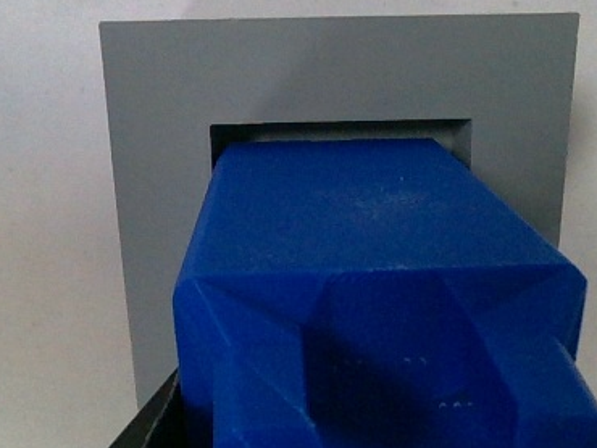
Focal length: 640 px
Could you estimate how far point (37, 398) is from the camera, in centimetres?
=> 22.1
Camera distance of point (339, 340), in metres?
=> 0.071
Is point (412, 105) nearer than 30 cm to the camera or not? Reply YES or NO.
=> YES.
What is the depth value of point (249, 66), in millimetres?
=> 121
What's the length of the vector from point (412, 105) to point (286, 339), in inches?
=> 2.8
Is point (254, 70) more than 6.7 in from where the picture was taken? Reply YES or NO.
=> NO.
